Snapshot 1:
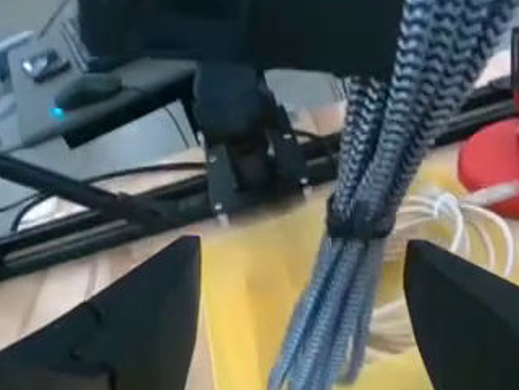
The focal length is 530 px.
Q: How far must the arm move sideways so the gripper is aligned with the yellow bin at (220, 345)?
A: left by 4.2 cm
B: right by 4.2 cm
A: A
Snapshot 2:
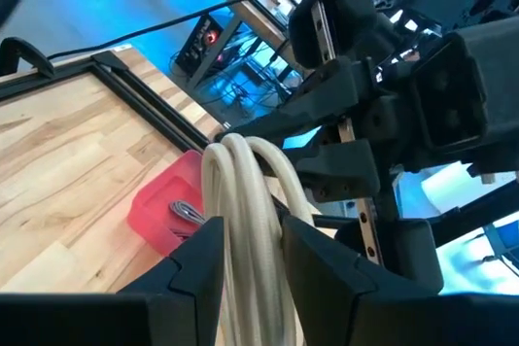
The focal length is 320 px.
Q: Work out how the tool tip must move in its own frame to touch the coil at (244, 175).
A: left by 0.4 cm, up by 1.6 cm, forward by 1.3 cm
